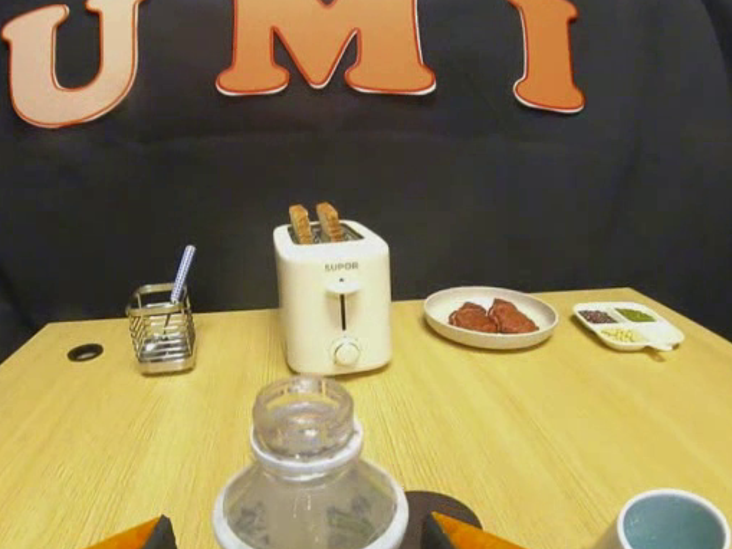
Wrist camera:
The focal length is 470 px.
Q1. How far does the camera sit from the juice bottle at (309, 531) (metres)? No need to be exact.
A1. about 0.11 metres

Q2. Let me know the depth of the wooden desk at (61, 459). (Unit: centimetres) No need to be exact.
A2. about 34 centimetres

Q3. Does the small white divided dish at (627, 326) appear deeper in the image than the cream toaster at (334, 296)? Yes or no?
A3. yes

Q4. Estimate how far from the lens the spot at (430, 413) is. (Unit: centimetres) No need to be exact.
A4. about 44 centimetres

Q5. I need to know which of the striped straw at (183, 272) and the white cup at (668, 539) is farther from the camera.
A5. the striped straw

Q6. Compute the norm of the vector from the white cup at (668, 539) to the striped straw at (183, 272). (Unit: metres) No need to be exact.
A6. about 0.60 metres

